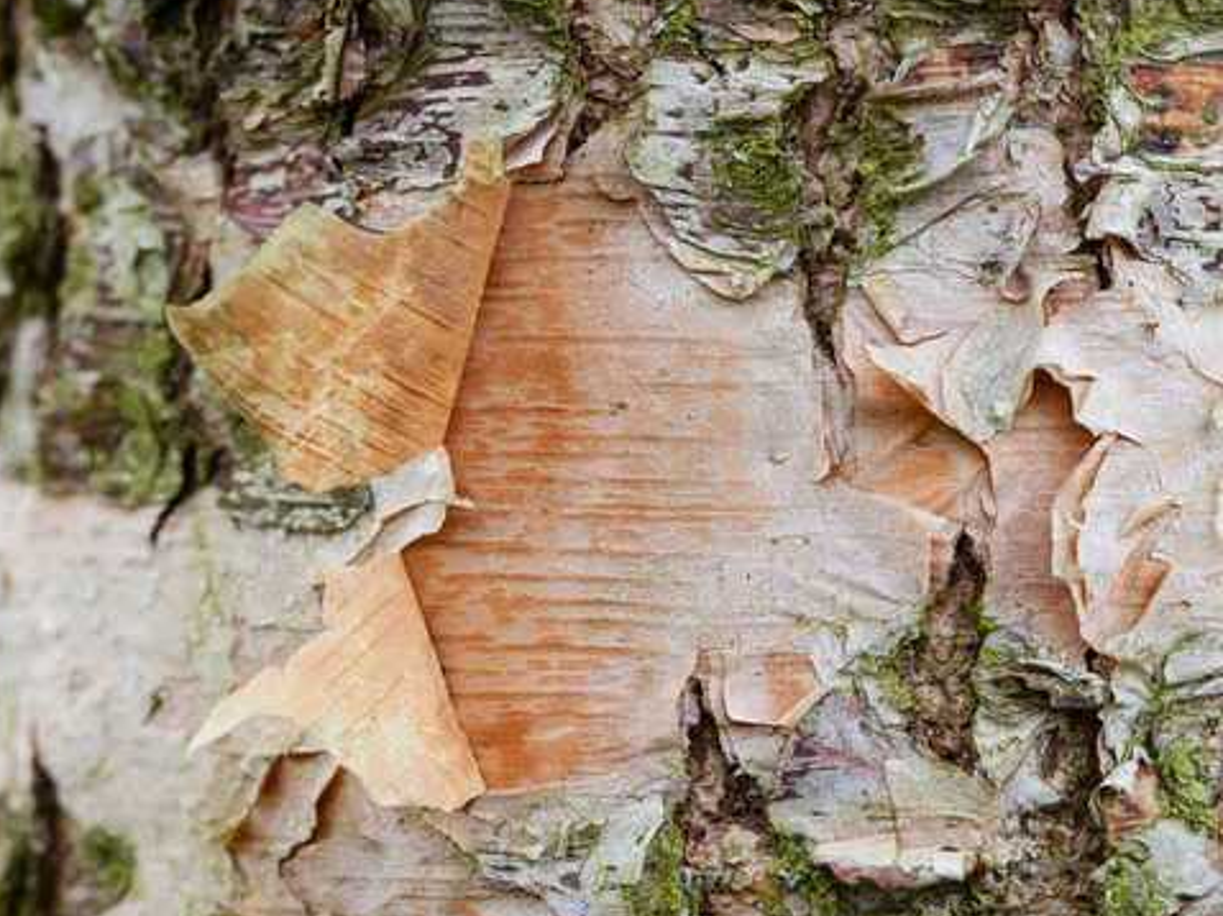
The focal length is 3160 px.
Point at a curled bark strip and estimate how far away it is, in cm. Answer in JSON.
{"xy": [354, 331], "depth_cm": 55.0}
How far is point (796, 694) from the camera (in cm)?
54.7
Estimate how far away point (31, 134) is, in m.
0.62
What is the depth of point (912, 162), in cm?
54.1
